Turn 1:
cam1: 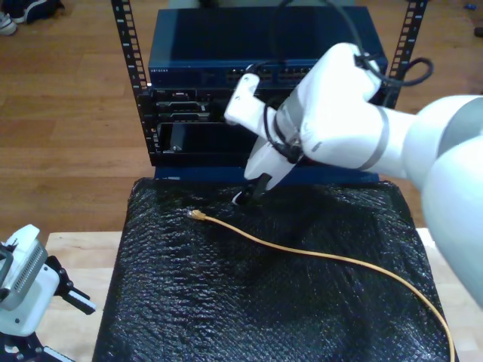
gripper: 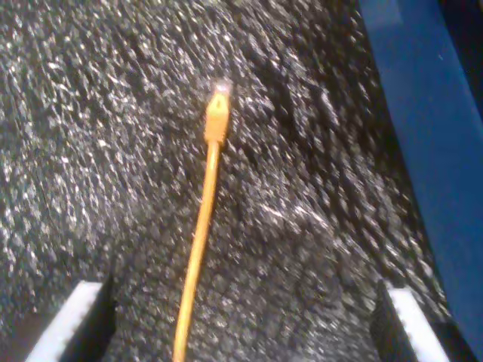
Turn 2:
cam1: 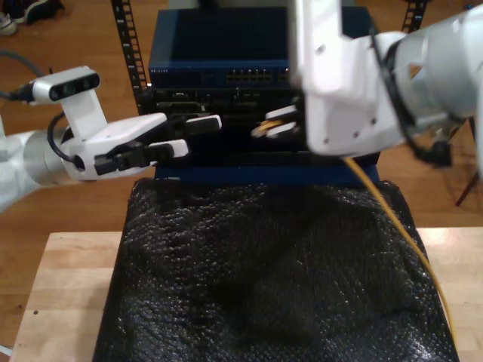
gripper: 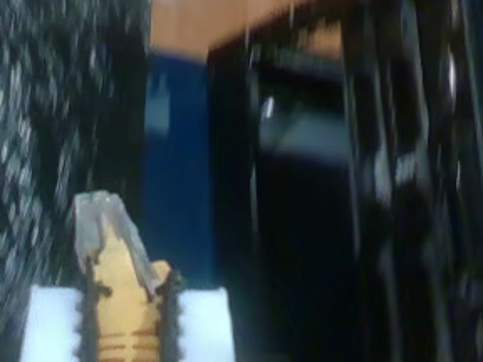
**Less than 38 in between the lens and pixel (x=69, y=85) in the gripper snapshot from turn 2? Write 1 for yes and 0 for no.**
1

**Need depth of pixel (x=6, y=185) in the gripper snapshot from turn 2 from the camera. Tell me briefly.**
Roughly 20.5 in from the viewpoint.

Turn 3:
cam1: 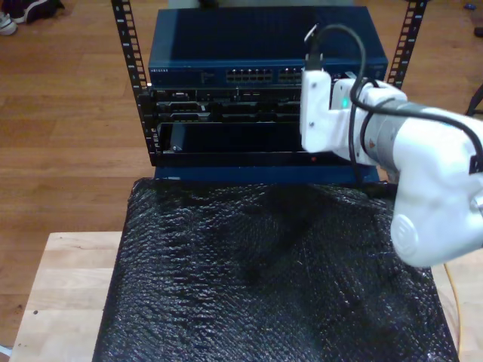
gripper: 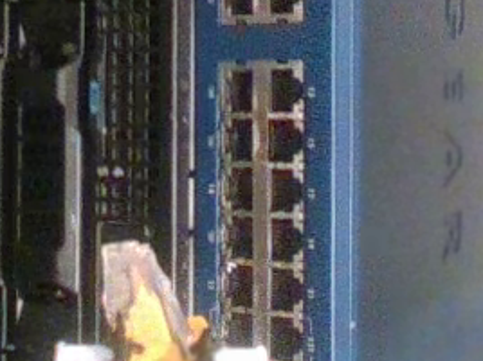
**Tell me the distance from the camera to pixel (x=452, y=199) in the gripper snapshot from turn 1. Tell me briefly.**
Estimated at 11.8 in.

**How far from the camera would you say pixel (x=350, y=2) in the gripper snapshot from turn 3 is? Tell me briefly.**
Roughly 12.1 in from the viewpoint.

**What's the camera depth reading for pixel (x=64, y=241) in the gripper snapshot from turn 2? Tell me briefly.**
21.2 in from the camera.

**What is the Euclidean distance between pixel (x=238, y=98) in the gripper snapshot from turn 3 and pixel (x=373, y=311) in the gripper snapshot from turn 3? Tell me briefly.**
Approximately 3.1 in.

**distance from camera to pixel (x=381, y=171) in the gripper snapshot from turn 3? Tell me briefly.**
13.3 in.

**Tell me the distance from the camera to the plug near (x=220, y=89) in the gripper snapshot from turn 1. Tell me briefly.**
10.4 in from the camera.

